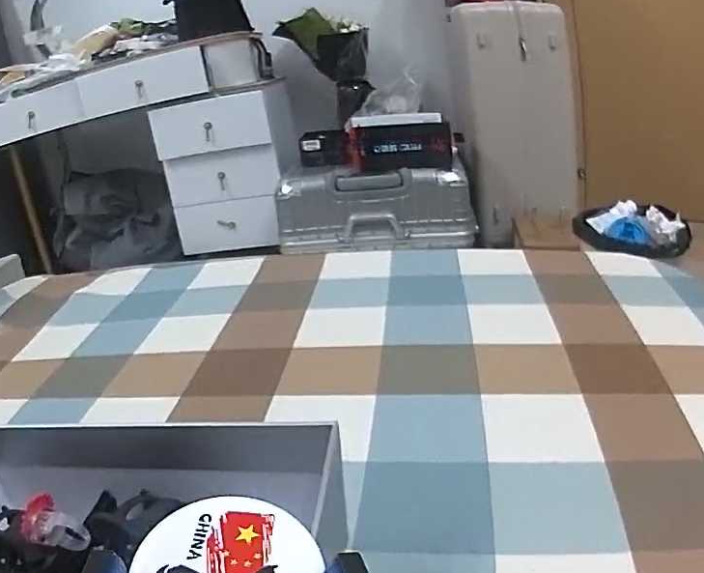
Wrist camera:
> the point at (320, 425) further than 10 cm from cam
Yep.
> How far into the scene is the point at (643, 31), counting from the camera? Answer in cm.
It's 181.1 cm away.
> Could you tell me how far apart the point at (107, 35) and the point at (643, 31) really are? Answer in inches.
About 70.0 in, straight-line.
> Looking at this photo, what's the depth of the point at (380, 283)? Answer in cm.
About 51.9 cm.
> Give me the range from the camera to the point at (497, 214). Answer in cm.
Close to 159.2 cm.
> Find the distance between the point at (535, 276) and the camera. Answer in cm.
The point at (535, 276) sits about 51.2 cm away.
